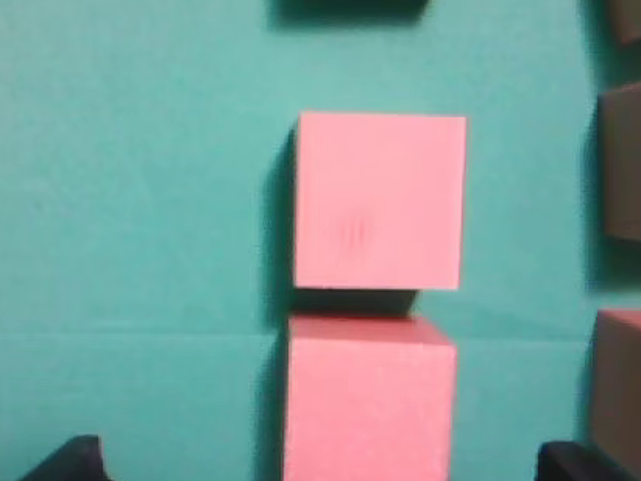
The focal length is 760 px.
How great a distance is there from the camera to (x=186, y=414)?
16.3 centimetres

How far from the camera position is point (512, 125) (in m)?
0.163

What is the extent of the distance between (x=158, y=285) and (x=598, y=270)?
0.094 m

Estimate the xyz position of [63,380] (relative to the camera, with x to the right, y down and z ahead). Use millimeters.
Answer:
(-54, 29, 161)

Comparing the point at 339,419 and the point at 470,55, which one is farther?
the point at 470,55

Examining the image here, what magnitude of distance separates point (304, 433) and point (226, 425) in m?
0.035

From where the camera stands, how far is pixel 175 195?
0.525 ft

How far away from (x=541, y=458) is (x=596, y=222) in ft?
0.228

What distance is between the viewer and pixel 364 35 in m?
0.160

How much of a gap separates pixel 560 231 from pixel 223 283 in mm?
73

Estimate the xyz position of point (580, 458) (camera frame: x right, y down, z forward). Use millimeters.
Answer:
(37, 31, 107)

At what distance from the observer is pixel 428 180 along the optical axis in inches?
5.21

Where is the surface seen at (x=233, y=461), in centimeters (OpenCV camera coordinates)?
(-1.9, 4.8, 16.5)

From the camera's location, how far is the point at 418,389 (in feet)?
0.440

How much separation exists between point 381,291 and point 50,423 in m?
0.075

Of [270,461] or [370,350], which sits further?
[270,461]

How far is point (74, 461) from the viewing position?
0.104m

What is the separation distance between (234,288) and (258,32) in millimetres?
53

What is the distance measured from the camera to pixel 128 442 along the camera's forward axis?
16.3 centimetres

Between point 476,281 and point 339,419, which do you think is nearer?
point 339,419

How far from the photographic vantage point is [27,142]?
15.8 cm
